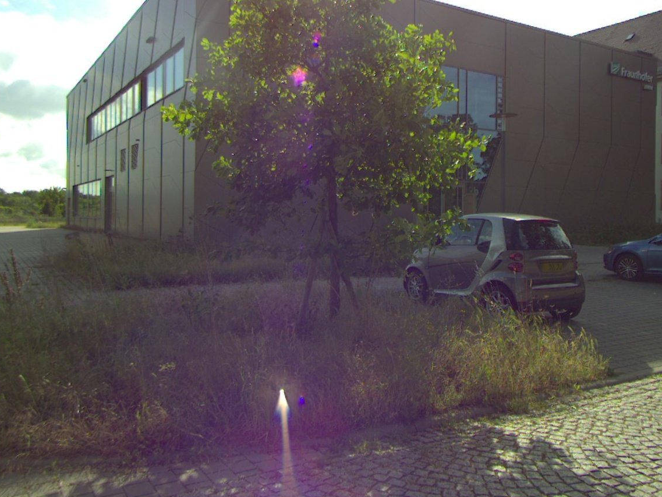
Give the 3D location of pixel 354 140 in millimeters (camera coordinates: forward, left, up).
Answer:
(5917, -234, 1079)

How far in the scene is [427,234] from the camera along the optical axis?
6472mm

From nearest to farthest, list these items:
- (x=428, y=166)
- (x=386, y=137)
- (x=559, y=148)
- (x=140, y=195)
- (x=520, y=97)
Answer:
(x=386, y=137)
(x=428, y=166)
(x=140, y=195)
(x=520, y=97)
(x=559, y=148)

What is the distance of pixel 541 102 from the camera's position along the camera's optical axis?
28.1 metres

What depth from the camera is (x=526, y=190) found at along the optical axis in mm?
27719

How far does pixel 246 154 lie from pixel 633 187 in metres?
31.5

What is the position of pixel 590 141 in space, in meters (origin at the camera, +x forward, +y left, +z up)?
(30.55, -13.56, 5.40)

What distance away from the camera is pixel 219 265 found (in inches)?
457

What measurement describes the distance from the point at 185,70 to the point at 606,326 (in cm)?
647

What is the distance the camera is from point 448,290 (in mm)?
7659

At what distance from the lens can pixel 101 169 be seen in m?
31.0

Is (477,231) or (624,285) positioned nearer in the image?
(477,231)

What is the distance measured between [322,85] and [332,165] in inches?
40.6

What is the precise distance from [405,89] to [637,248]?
10791 millimetres

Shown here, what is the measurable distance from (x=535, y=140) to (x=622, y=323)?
21144 mm

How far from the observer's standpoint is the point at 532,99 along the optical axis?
2779cm

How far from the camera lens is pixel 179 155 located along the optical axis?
19620 mm

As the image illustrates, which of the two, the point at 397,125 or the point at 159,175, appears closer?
the point at 397,125

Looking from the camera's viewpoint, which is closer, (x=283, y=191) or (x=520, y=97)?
(x=283, y=191)

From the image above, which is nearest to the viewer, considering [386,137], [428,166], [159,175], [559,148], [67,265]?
[386,137]

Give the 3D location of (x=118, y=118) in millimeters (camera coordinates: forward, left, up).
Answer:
(27664, 10566, 6189)

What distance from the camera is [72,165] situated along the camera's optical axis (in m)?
40.1

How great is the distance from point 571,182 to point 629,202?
5.12 m
